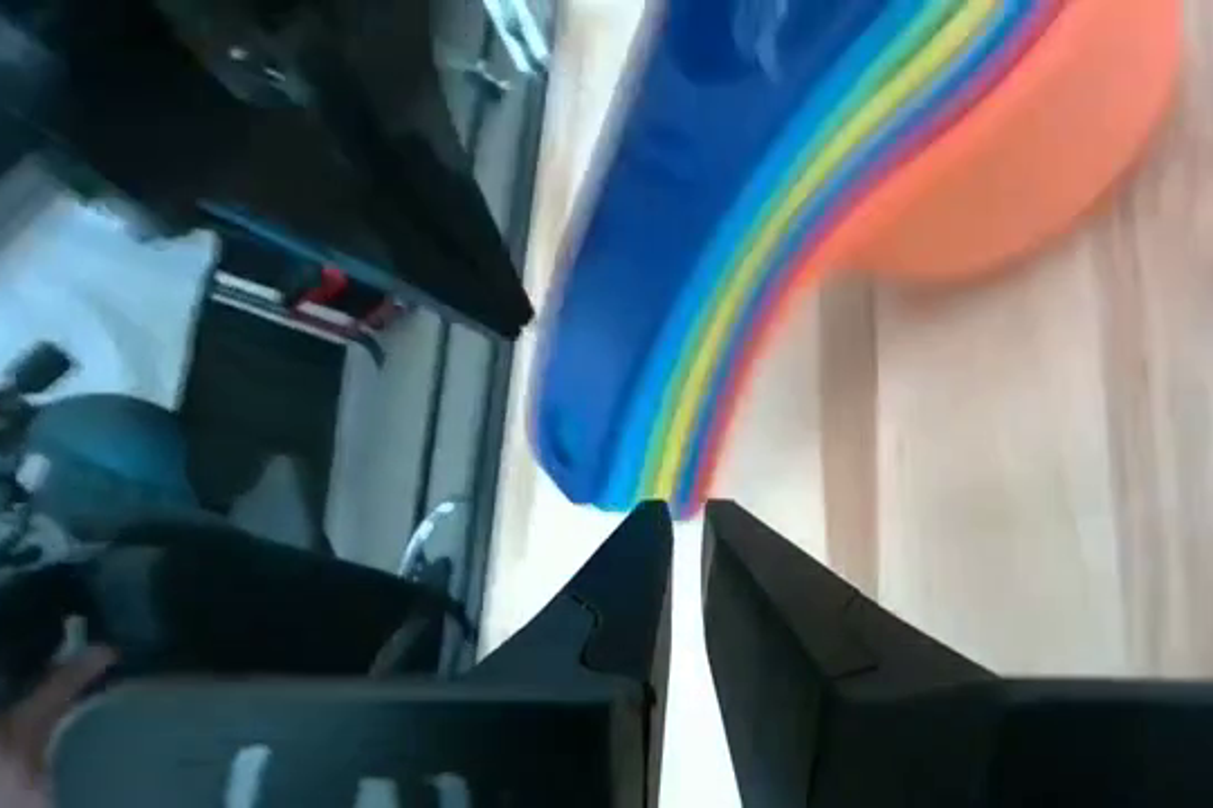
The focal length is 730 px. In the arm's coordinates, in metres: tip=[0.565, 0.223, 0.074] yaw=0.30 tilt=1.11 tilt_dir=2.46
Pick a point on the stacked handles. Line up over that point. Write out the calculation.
Stacked handles: pixel (650, 476)
Spot straight below the gripper: (892, 596)
Error right in the picture ≈ -0.018 m
Error up in the picture ≈ 0.017 m
Picture right, in the arm's axes = (cos(yaw), sin(yaw)) = (cos(0.30), sin(0.30)) = (0.955, 0.296)
Picture up, in the arm's axes = (-sin(yaw), cos(yaw)) = (-0.296, 0.955)
Move = error right × picture right + error up × picture up = -0.018 × (0.955, 0.296) + 0.017 × (-0.296, 0.955) = (-0.022, 0.011) m
Target = tip + move = (0.565, 0.223) + (-0.022, 0.011) = (0.543, 0.234) m
Distance to move = √((-0.022)² + 0.011²) = 0.025 m
Already lined up (within 0.02 m)? 0.025 ≥ 0.02, so no
